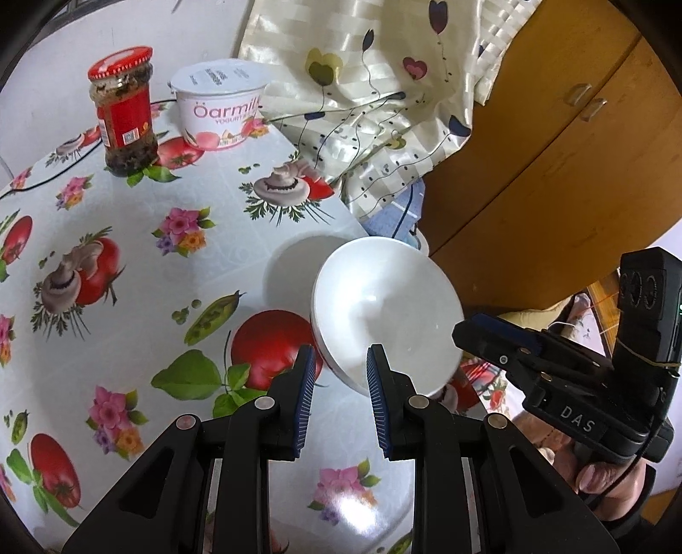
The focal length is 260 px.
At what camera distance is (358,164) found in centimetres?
42.3

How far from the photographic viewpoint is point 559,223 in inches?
21.31

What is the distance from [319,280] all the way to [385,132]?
38.7 centimetres

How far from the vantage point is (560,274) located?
23.52 inches

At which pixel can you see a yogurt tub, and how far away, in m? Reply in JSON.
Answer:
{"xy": [219, 106], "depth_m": 0.194}

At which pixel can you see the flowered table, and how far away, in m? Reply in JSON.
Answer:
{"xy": [128, 263], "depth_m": 0.167}

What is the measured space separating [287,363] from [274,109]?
41.6cm

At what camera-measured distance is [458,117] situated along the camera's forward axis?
33.4 centimetres

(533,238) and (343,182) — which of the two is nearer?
(343,182)

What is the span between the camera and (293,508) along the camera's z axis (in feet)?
0.444

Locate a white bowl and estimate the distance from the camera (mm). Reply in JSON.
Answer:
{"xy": [382, 315], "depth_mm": 183}

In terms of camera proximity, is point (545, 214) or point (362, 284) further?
point (545, 214)

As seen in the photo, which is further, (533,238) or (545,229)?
(533,238)

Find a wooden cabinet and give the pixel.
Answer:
(555, 171)

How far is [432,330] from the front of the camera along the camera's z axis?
17.7 centimetres

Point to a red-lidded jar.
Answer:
(124, 110)

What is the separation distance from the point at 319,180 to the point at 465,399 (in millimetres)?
267

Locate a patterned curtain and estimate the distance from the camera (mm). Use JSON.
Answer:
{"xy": [382, 106], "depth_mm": 379}

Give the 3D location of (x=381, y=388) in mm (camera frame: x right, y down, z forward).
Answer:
(15, 36, 87)

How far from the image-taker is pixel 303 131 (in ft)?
1.270

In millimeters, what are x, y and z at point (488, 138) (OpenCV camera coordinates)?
(444, -439, 596)

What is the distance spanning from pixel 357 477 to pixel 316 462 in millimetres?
35

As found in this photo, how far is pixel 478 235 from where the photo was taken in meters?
0.785
